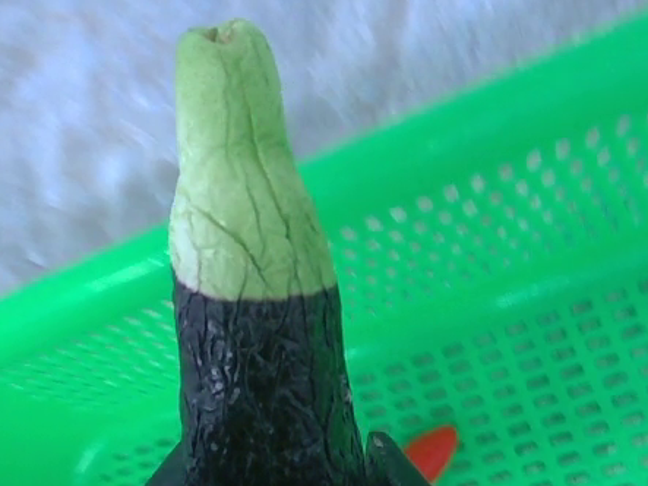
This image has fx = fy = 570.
Which is farther away in this picture, point 612,65 or point 556,426?
Answer:
Point 556,426, by depth.
From this vantage point, how far off is point 631,419? In mm, please.
Answer:
Looks like 196 mm.
Distance between point 92,360 and point 285,393 please
In mm, please.
Answer:
Roughly 143 mm.
how much further is point 166,185 than point 285,393 from the cam
In mm, please.
Answer:
Estimated 208 mm.
what depth is point 591,92 at
In mm, please.
Answer:
About 136 mm.
Give me the range from the camera to point 92,360. In mm, please.
Answer:
Roughly 190 mm from the viewpoint.
What distance separates point 631,419 from point 612,65? In mm, please.
Answer:
Around 121 mm.
